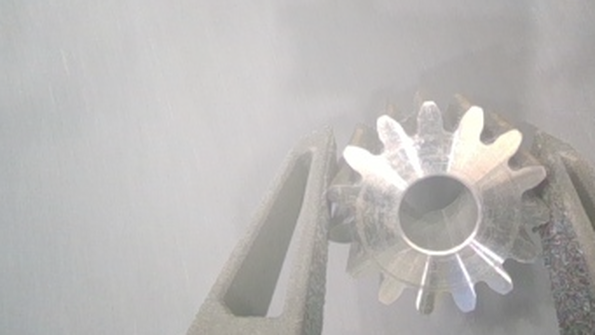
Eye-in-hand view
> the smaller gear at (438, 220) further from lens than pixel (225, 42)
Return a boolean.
false
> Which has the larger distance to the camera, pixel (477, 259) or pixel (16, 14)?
pixel (16, 14)
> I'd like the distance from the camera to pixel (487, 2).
135 mm
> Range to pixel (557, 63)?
136 mm
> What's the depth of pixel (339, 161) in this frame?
127 mm
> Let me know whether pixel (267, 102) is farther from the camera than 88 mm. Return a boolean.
true
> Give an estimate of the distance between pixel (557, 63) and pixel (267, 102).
75 mm
